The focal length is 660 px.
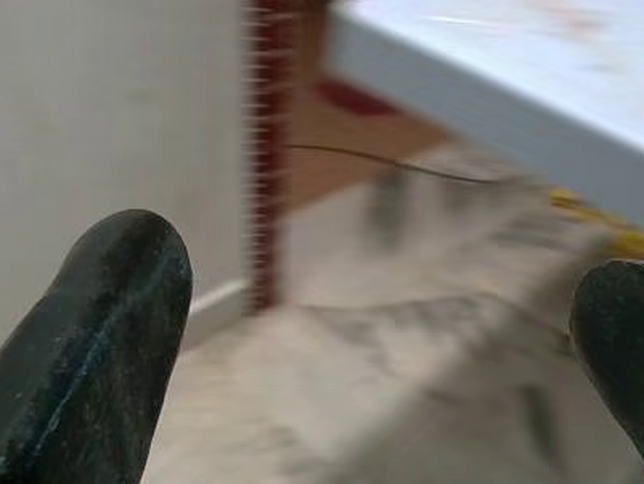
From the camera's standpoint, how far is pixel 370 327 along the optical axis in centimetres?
117.4

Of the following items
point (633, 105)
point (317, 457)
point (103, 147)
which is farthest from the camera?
point (317, 457)

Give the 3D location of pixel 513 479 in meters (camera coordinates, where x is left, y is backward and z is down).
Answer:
(-0.282, -0.958, 0.351)

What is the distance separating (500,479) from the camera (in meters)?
0.957

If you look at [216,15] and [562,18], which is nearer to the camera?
[562,18]

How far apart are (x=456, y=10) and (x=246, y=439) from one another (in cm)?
73.2

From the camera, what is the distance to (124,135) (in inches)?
33.23

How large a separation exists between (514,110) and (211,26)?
59.2 cm

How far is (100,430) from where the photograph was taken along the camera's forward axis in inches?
2.73

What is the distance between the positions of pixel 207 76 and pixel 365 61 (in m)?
0.508

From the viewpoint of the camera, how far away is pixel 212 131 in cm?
92.2

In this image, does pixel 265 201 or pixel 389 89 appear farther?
pixel 265 201

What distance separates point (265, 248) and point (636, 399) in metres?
1.012

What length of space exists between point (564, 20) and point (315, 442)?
2.383 ft

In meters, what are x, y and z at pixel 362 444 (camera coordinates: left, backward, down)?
(-0.061, -0.986, 0.304)

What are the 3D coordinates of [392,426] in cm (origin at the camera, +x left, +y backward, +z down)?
(-11.0, -101.3, 28.5)

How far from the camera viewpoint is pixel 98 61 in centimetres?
79.0

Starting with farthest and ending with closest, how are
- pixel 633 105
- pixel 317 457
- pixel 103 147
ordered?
pixel 317 457 > pixel 103 147 > pixel 633 105

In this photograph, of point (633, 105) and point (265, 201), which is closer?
point (633, 105)

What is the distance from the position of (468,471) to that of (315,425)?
23.7 centimetres

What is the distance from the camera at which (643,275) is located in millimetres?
91

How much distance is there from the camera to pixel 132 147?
2.811 feet

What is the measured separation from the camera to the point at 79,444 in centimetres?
6.5
